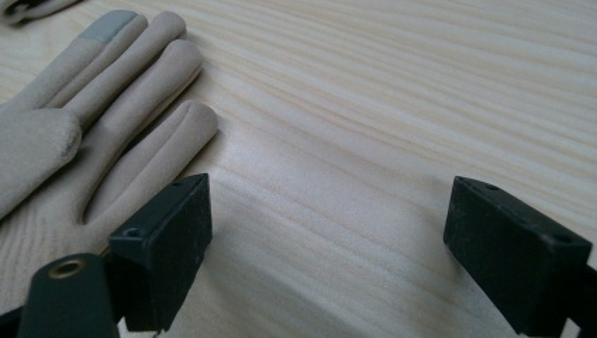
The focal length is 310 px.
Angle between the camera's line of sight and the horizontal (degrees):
62
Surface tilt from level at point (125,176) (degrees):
20
